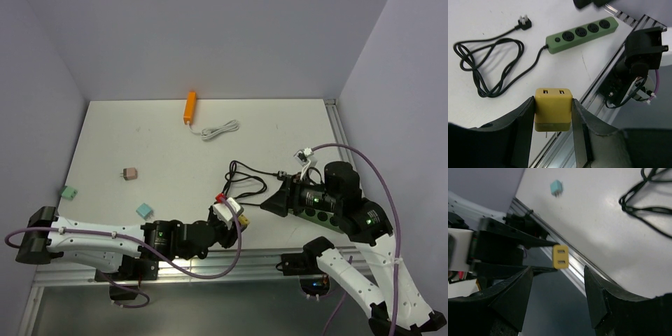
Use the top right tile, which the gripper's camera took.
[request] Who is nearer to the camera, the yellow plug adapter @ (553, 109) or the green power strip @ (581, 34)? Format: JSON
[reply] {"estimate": "yellow plug adapter"}
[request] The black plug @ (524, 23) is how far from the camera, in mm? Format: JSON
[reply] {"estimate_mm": 417}
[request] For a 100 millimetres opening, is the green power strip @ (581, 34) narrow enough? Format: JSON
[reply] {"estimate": true}
